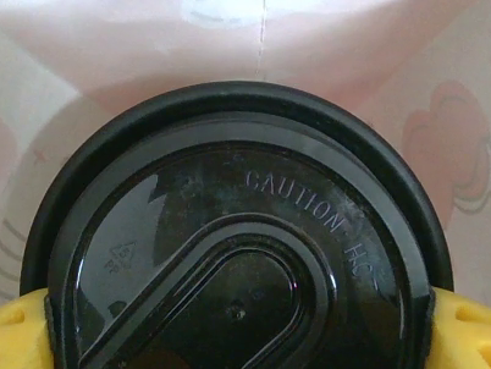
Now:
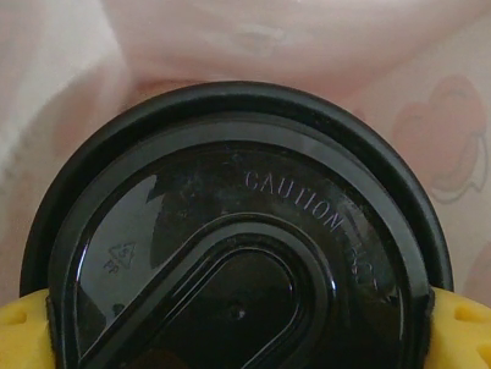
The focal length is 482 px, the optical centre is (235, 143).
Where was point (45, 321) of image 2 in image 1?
on the gripper
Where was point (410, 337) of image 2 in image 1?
on the gripper
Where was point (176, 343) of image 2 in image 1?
moved
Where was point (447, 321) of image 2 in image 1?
on the gripper
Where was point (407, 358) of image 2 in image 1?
on the gripper
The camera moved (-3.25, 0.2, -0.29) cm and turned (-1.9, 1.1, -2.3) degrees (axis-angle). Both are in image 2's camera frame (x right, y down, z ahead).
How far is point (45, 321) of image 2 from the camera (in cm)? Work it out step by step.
Match in image 1: it moves with the camera, so can't triangulate
Estimated depth: about 8.1 cm
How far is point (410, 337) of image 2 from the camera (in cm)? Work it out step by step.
Match in image 1: it moves with the camera, so can't triangulate
Estimated depth: about 8.1 cm
